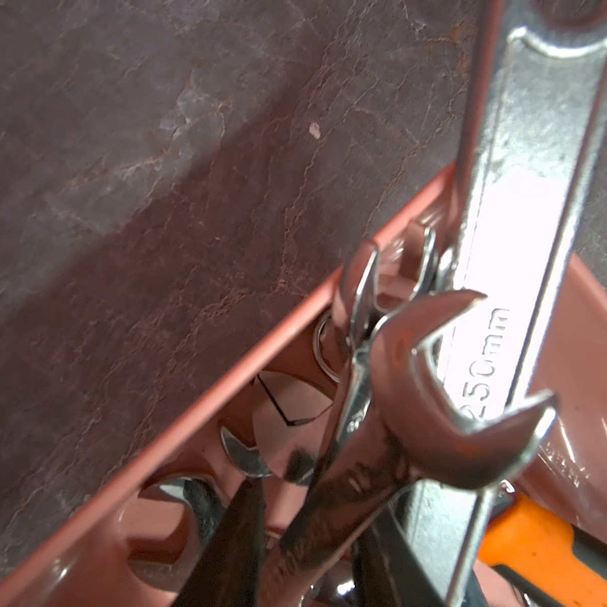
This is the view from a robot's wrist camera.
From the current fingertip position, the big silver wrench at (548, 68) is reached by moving 43 millimeters to the right, 95 millimeters up and 10 millimeters forward.
